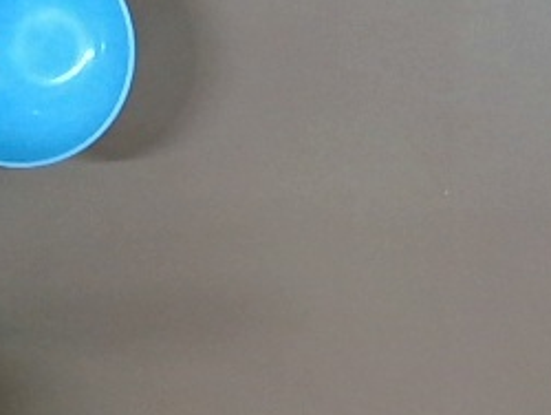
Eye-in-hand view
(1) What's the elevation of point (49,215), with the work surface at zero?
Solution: It's 0.0 centimeters up.
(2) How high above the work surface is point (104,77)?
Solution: It's 2.3 centimeters up.
